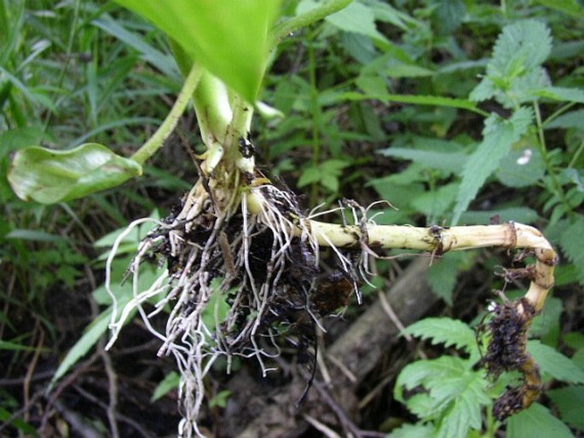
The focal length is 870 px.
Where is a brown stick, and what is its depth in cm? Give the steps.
Position in the image: (350, 356)
Edges: (238, 436), (427, 267)
Span in the image = sqrt((427 - 238)**2 + (436 - 267)**2) = 254 px
Real span ~ 22.2 cm
Depth = focal length * real span / span in the image = 870 * 22.2 / 254 = 76.0 cm
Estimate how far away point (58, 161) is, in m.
0.438
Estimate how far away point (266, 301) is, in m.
0.474
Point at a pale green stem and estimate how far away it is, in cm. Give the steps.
Position in the image: (170, 118)
Edges: (140, 164), (201, 69)
Span in the image = sqrt((201 - 140)**2 + (164 - 69)**2) = 113 px
Real span ~ 5.9 cm
Depth = focal length * real span / span in the image = 870 * 5.9 / 113 = 45.4 cm
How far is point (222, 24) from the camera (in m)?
0.348
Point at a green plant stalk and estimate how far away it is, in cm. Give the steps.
Position in the image: (449, 243)
Edges: (308, 224), (557, 258)
Span in the image = sqrt((557 - 308)**2 + (258 - 224)**2) = 251 px
Real span ~ 13.8 cm
Depth = focal length * real span / span in the image = 870 * 13.8 / 251 = 47.8 cm
